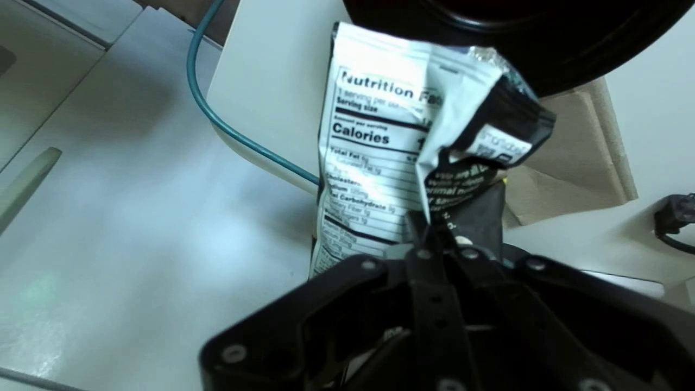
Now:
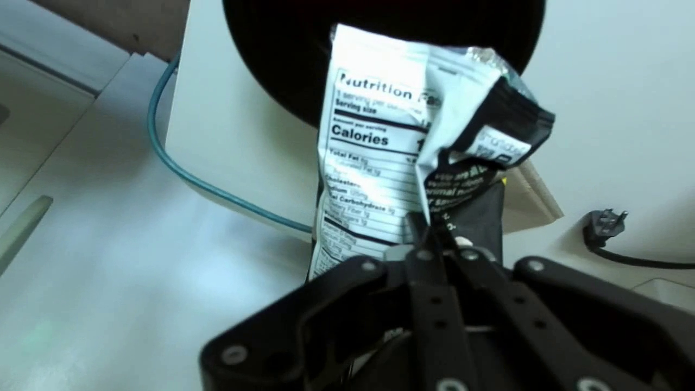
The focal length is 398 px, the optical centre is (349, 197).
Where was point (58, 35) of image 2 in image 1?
out of view
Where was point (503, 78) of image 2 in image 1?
moved
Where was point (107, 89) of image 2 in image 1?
[119, 42]
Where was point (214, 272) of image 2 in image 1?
[225, 239]
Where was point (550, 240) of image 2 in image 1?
[612, 224]
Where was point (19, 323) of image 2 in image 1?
[25, 277]
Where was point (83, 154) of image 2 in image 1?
[94, 107]
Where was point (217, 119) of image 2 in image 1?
[273, 65]
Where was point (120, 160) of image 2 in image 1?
[132, 116]
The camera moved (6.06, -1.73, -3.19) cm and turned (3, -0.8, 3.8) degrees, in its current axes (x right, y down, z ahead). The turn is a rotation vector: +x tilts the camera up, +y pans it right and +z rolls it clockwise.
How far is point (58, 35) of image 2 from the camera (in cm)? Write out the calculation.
Same point in image 1: out of view, so can't triangulate
Estimated depth ≈ 116.6 cm
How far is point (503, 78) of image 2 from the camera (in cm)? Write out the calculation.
Same point in image 1: it moved, so can't triangulate
Estimated depth ≈ 13.2 cm
